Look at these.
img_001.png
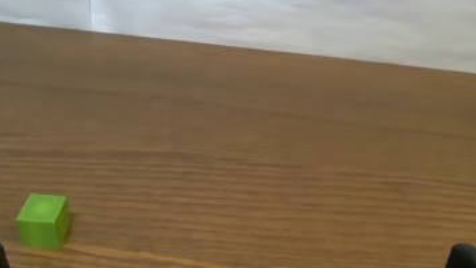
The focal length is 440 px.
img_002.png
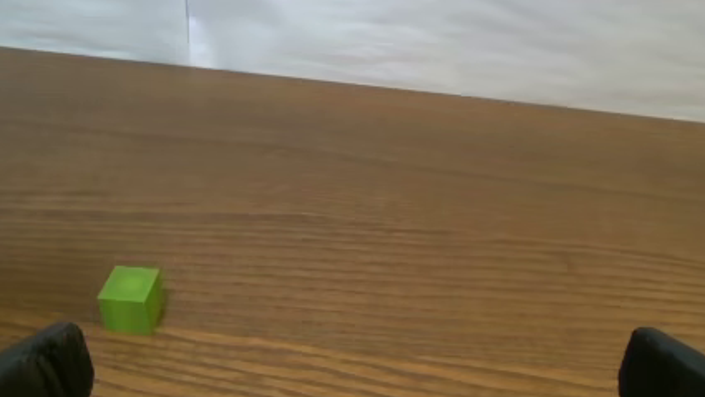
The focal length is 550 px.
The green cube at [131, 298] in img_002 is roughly 3.5 centimeters across.
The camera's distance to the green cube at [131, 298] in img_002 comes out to 30.0 centimeters.
